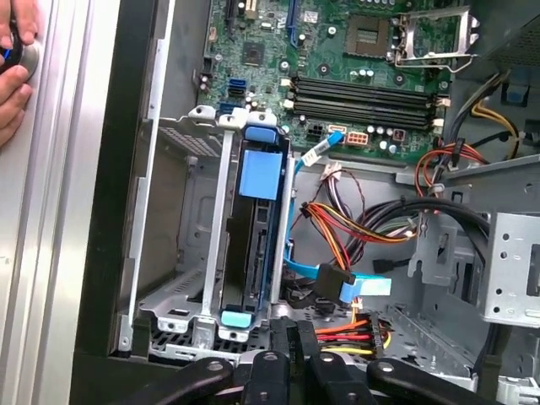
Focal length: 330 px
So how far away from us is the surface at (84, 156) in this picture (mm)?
352 mm

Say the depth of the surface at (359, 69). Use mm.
328 mm

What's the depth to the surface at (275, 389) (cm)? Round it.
9 cm

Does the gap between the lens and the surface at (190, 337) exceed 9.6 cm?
yes

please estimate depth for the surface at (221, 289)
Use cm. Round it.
19 cm

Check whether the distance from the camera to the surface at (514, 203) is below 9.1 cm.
no

